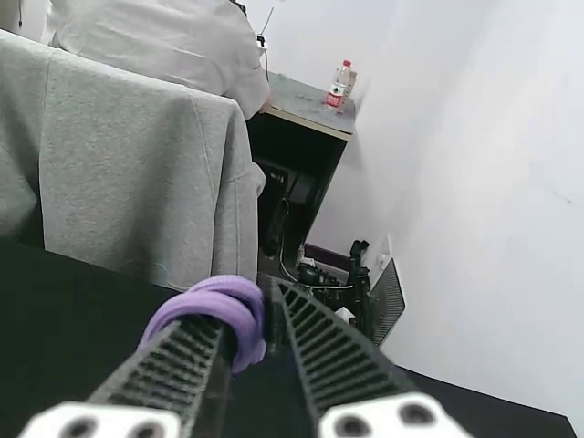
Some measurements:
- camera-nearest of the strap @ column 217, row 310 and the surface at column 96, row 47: The strap @ column 217, row 310.
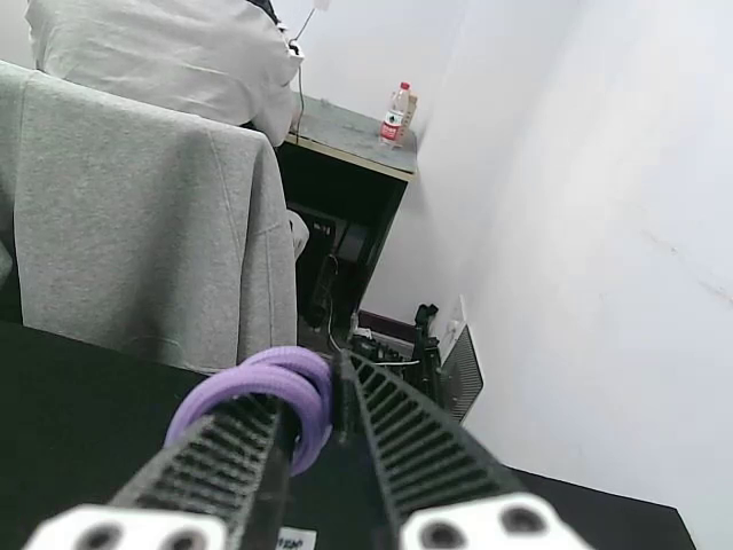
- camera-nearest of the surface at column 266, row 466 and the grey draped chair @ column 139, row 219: The surface at column 266, row 466.
